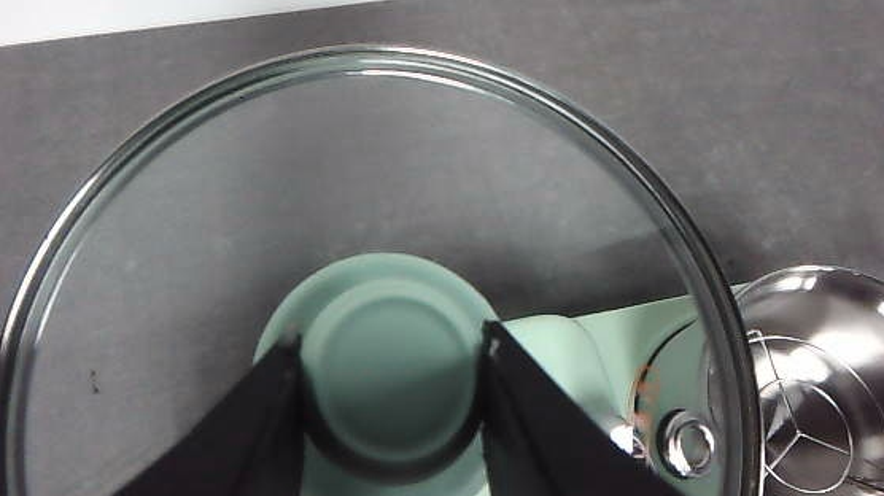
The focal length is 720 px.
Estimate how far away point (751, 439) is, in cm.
15.0
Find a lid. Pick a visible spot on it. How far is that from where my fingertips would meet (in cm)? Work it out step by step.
Where the fingertips would meet: at (397, 351), depth ≈ 12.3 cm
Lid: at (504, 205), depth ≈ 55.4 cm
Forward = object depth - fingertip depth = 55.4 - 12.3 = 43.1 cm
Right of the fingertips ≈ 8.6 cm
Down from the fingertips ≈ -0.9 cm
Distance = √(forward² + right² + down²) = √(43.1² + 8.6² + (-0.9)²) = 44.0 cm
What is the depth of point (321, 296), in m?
0.12
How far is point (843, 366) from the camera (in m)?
0.42
